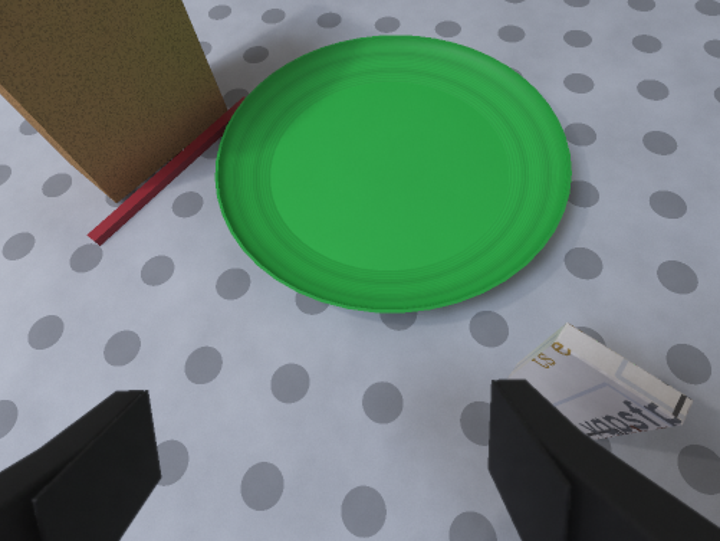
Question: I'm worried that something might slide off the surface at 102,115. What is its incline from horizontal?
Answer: 90°.

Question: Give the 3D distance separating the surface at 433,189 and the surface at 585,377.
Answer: 154 mm.

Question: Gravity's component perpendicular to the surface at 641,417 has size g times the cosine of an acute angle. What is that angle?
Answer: 90°.

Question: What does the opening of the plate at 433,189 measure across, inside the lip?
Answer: 228 mm.

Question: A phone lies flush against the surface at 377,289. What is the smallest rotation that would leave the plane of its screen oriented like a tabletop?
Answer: 21°.

